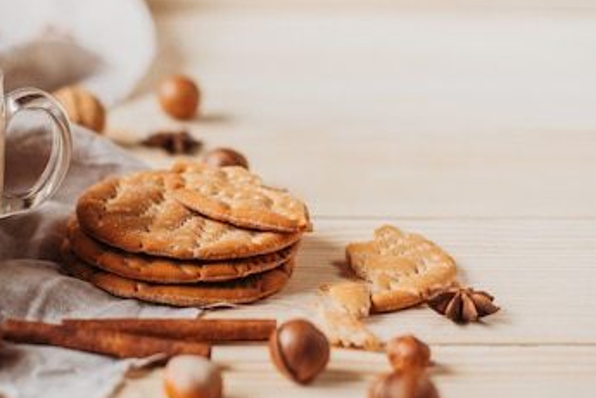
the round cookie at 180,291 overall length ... 0.075 meters
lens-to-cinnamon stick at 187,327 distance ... 0.572 meters
